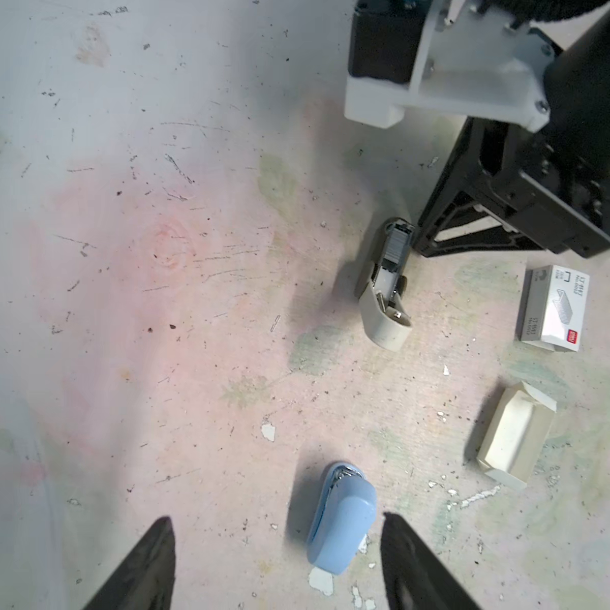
**In a selfie-style mirrored version of this photo, is the small white cardboard tray at pixel (521, 422) on the right side?**
No

**If a crop mistakenly cut the small white cardboard tray at pixel (521, 422) out of the photo, which half was kept, left or right?**
Left

